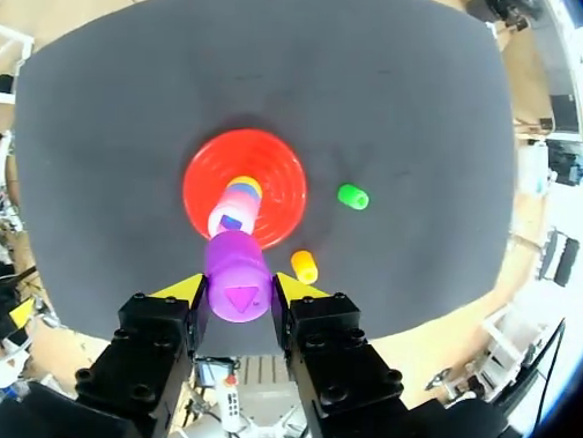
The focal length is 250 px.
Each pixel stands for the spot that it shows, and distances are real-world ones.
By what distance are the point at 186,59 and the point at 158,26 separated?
0.088m

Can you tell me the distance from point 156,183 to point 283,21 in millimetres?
314

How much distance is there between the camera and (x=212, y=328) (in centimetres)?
40.1

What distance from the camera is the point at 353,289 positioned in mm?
410

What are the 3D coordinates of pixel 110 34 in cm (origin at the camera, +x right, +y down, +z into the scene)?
(-29.0, -30.5, 23.1)

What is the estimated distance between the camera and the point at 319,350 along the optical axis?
0.069 m

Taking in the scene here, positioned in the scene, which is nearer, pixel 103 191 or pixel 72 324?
pixel 103 191

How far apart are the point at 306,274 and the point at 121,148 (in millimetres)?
333

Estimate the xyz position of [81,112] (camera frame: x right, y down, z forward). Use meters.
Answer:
(-0.344, -0.170, 0.264)

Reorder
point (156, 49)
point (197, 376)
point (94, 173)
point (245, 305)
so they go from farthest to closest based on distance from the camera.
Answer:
1. point (197, 376)
2. point (94, 173)
3. point (156, 49)
4. point (245, 305)

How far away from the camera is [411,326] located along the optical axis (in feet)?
1.536

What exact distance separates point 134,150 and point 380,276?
457 mm

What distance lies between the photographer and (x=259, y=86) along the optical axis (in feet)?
0.984

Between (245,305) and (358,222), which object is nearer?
(245,305)

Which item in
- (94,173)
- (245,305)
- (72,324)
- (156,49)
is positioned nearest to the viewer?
(245,305)

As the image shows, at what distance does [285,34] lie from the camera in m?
0.281

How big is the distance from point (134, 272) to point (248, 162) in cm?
27.7

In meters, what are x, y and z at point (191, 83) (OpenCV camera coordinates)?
(-0.137, -0.190, 0.285)

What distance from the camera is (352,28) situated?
28.7cm

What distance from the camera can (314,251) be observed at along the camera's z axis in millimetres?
378

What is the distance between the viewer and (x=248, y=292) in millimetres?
106

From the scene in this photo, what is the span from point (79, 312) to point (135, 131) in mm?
438

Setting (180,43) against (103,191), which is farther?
(103,191)
